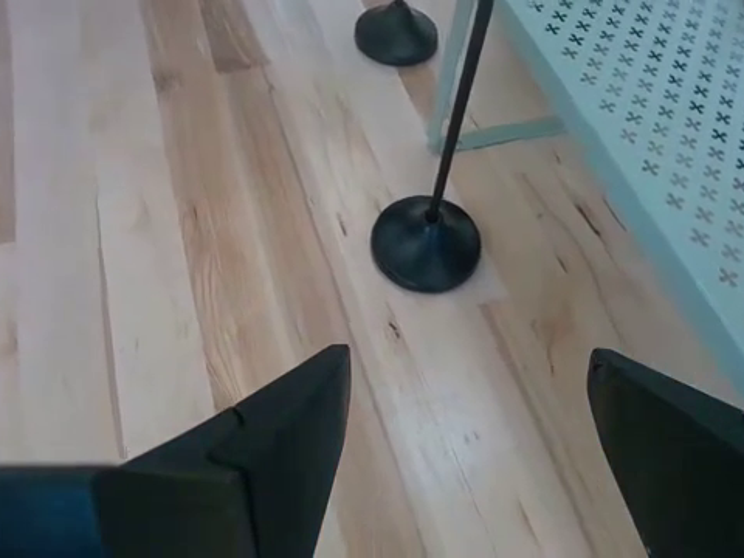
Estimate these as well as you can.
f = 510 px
- What forward distance along the gripper's pointing direction separates the fingertips from the black holder at (394, 28), in inches? Number only.
= 13.4
- Which direction, left or right, aligns the end effector with the black holder at (394, 28)?
= left
- Up-down offset from the TCP line to the black holder at (394, 28), per the wrist camera, in inches?
= up 4.0
